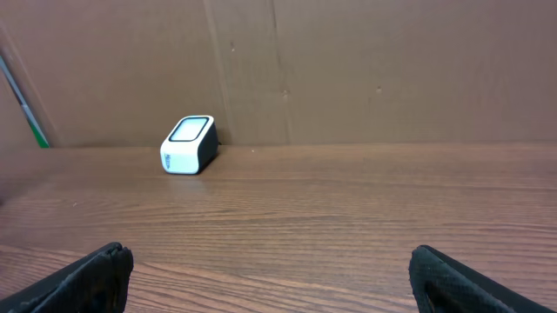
Checking: how far is pixel (218, 294) from pixel (434, 136)? In inches, please. 20
Could you check which is nearer to the camera, pixel (122, 292) or pixel (497, 223)? pixel (122, 292)
How far away does pixel (218, 255) sit from the point where this was shot? In inches, please. 14
what depth is pixel (218, 294) at
In inches, please. 12
What's the camera's distance to pixel (176, 229)? In inches, please. 17
Distance, pixel (122, 292) to pixel (379, 39)? In inches, please. 22
Measure how far pixel (176, 229) and pixel (497, 223) are from each other. In inches, please. 17
